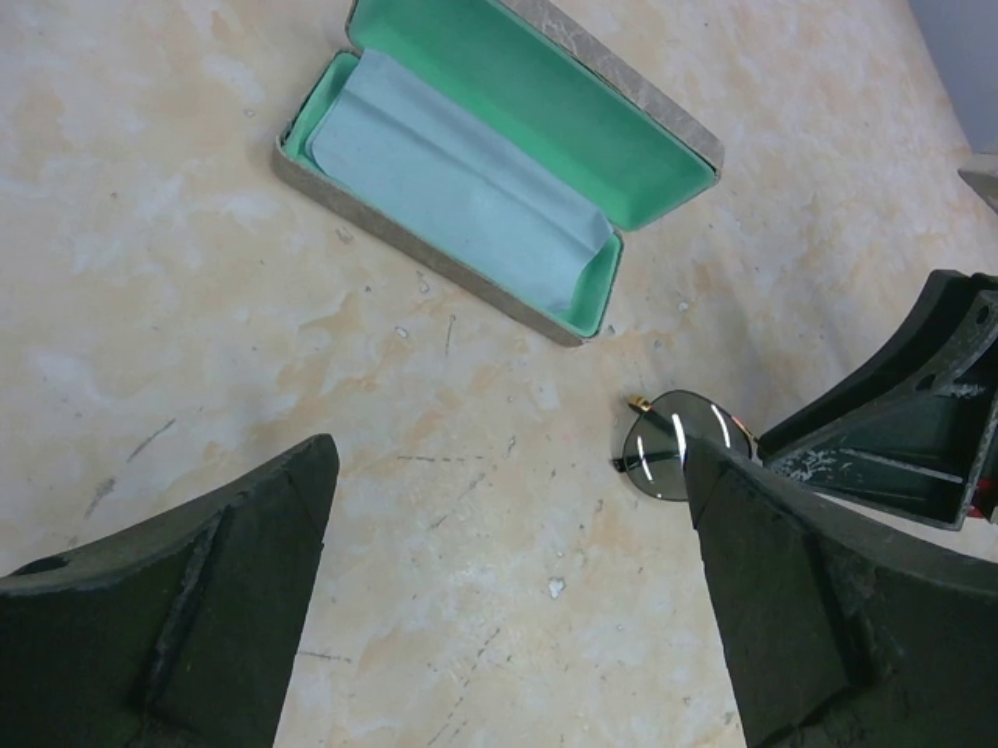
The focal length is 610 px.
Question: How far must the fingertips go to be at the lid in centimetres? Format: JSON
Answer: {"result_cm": 17.4}

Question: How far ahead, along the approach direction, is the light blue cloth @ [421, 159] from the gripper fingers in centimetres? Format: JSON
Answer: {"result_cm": 16.7}

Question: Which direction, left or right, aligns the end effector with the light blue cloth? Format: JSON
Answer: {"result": "left"}

